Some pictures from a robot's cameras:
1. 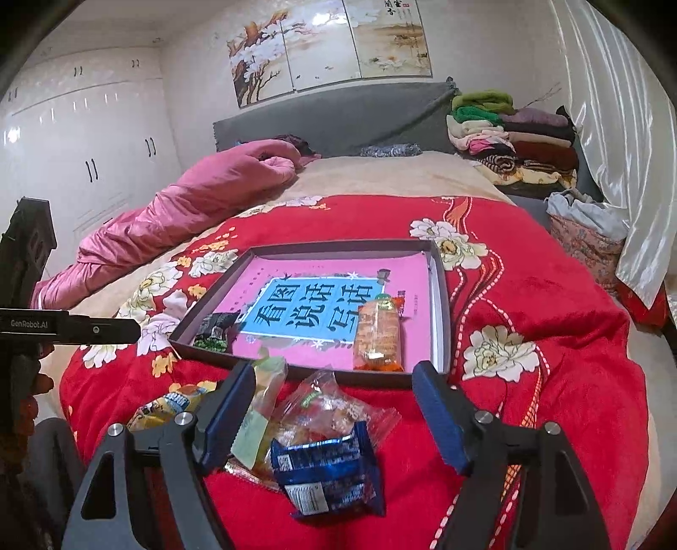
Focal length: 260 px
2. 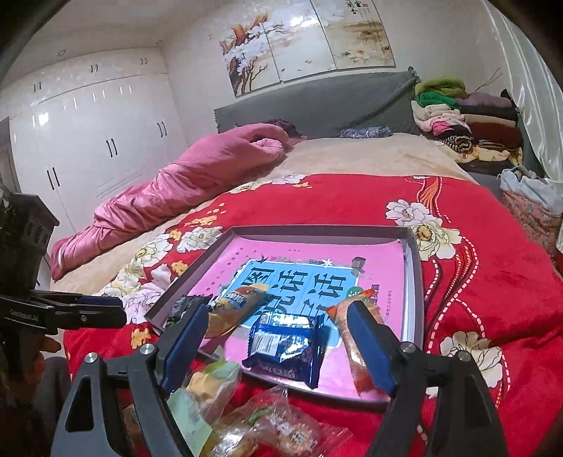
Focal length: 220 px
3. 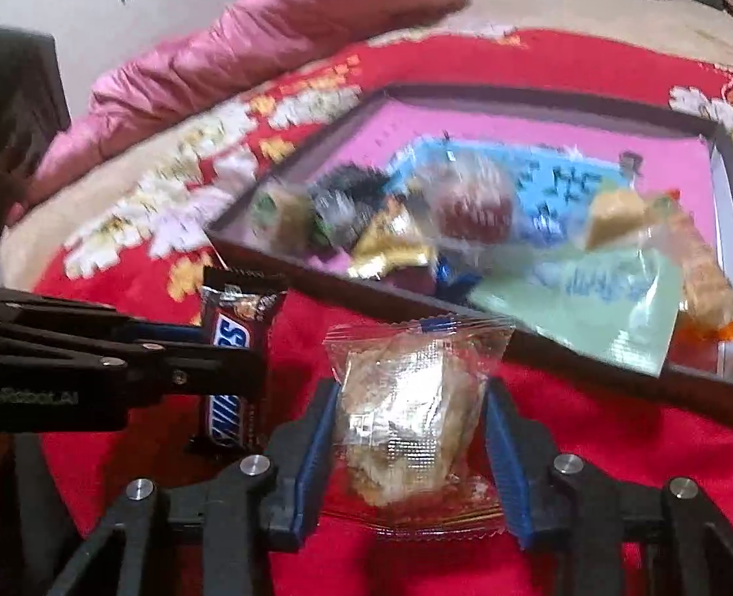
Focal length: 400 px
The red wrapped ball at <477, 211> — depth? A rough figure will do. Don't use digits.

Five inches.

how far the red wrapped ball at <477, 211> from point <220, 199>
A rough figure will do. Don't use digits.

Eleven inches.

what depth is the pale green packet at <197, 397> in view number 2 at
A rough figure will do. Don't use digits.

Five inches.

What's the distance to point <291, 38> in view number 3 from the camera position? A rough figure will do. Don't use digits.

Twenty-six inches.

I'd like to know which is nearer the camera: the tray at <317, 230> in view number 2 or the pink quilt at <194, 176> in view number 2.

The tray.

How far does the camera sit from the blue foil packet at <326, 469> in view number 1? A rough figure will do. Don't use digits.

Five inches.

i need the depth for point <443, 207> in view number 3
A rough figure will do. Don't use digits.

Six inches.

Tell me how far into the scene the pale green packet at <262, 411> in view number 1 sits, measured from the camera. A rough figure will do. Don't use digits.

Seven inches.

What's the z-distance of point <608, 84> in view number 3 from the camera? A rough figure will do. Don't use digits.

Twelve inches.

